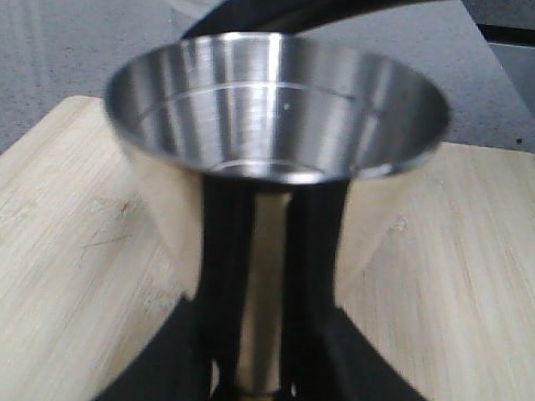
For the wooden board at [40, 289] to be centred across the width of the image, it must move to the right.
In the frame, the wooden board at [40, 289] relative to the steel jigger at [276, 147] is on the left.
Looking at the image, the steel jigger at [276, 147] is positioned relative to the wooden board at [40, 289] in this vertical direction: up.
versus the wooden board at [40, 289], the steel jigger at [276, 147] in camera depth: closer
